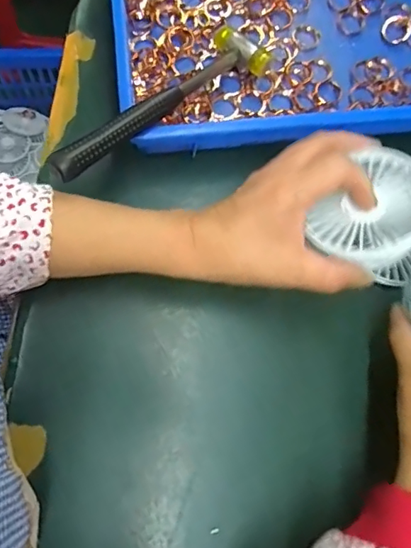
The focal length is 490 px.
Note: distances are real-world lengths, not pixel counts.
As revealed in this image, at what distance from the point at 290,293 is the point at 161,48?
0.266 m

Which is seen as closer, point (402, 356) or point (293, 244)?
point (293, 244)

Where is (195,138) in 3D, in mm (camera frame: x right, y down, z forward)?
(-9, -116, 407)

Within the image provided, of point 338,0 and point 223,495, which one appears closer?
point 223,495

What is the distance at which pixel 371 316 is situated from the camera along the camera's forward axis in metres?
0.442

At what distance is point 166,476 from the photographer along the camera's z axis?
1.440 feet

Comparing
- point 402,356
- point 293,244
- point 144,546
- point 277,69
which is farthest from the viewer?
point 277,69

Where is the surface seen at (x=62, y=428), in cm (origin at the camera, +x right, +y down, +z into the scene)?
(-12.7, 13.3, 44.1)

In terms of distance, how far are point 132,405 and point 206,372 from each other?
0.073 meters

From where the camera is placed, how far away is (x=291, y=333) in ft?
1.493

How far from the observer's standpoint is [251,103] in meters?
0.467

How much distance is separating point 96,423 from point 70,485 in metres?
0.053

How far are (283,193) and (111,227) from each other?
0.399 feet

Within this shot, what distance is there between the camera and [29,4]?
1178 millimetres

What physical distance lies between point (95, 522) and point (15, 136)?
0.768 m

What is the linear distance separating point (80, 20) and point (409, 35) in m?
0.332

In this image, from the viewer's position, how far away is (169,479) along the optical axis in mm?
438

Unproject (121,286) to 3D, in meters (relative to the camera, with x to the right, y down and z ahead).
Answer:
(-0.078, 0.010, 0.451)

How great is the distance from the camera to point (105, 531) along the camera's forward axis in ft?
1.397

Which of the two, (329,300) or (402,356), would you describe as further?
(329,300)

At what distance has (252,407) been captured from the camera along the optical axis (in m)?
0.449

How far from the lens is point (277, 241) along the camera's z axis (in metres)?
0.337

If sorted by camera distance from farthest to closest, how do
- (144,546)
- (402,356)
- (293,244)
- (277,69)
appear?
(277,69) > (144,546) > (402,356) > (293,244)
